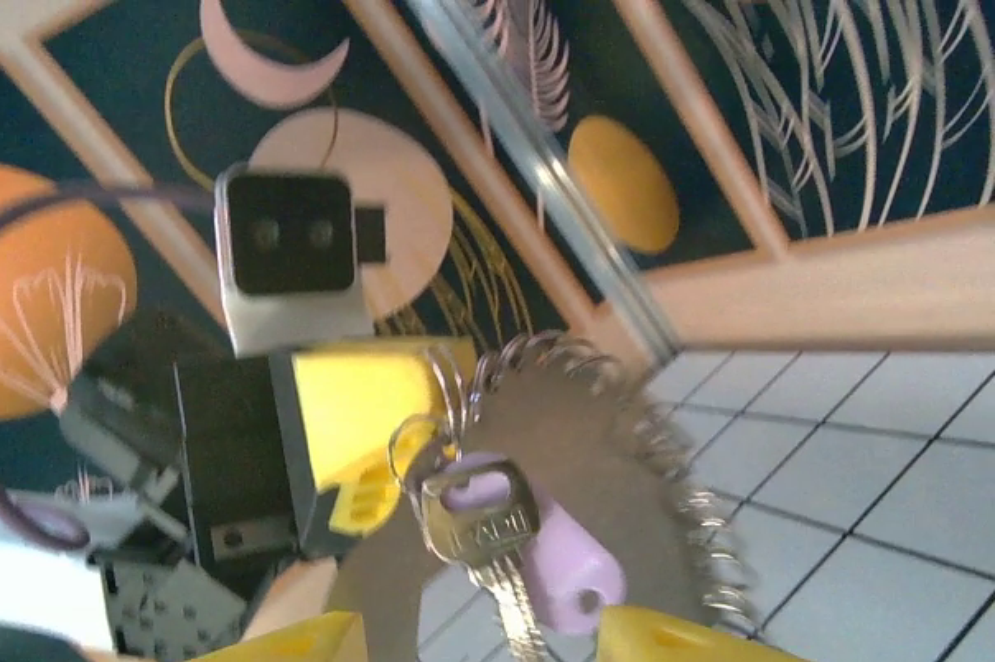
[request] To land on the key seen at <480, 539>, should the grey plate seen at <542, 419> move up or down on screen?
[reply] Down
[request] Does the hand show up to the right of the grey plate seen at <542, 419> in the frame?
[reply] No
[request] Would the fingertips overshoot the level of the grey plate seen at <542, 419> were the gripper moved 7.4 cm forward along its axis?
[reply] Yes
